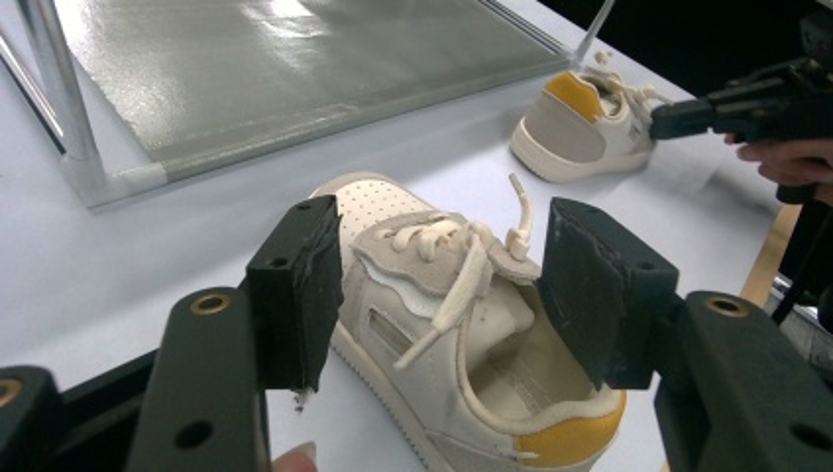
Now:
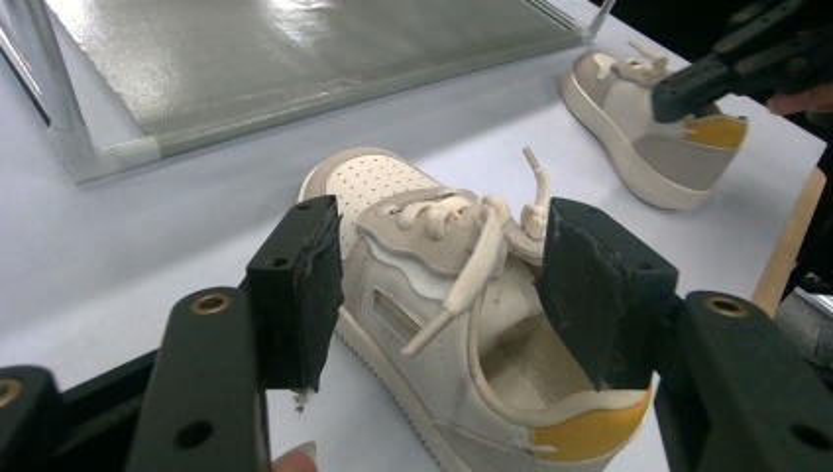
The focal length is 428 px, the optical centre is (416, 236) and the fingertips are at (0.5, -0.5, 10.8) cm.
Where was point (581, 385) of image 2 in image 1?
[565, 395]
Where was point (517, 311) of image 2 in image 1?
[504, 327]
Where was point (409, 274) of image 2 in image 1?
[402, 294]
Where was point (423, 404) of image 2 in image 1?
[416, 416]
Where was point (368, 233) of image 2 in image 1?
[364, 255]
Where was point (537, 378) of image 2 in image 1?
[524, 391]
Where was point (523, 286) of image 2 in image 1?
[509, 303]
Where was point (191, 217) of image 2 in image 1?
[196, 239]
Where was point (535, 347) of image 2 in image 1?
[522, 361]
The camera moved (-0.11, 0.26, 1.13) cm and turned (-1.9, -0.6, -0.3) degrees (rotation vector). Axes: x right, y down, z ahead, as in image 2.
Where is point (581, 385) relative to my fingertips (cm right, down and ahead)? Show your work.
Same point in image 1: (565, 395)
Lens distortion: small
Corrected for the turn = (565, 395) rotated by (1.9, 0.6, 0.3) degrees = (567, 380)
Shift in x = 567 - 581 = -14 px
Pixels from centre = 567 - 416 = 151 px
Depth = (focal length * move right - pixels from centre * move ahead) / shift = (428 * (-0.11) - 151 * 1.13) / (-14) = (-47.08 - 170.63) / (-14) = -217.71 / (-14) = 15.6 cm
Right of the camera = (x - centre x) * depth / focal length = (581 - 416) * 15.6 / 428 = 6.0 cm
Down from the camera = (y - centre y) * depth / focal length = (385 - 236) * 15.6 / 428 = 5.4 cm
From the fingertips = (right, down, depth) - fingertips = (6.0, 5.4, 15.6) - (0.5, -0.5, 10.8) = (5.5, 5.9, 4.8) cm
Would closing now pinch that exact spot? no
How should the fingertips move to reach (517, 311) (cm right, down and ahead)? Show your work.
Same point in image 1: (504, 327)
Lens distortion: small
Corrected for the turn = (504, 327) rotated by (1.9, 0.6, 0.3) degrees = (508, 313)
Shift in x = 508 - 517 = -9 px, too small to triangulate
Depth by eye ≈ 14.1 cm
Right of the camera = (x - centre x) * depth / focal length = (517 - 416) * 14.1 / 428 = 3.3 cm
Down from the camera = (y - centre y) * depth / focal length = (311 - 236) * 14.1 / 428 = 2.5 cm
From the fingertips = (right, down, depth) - fingertips = (3.3, 2.5, 14.1) - (0.5, -0.5, 10.8) = (2.8, 3.0, 3.3) cm
Would closing now pinch that exact spot? no
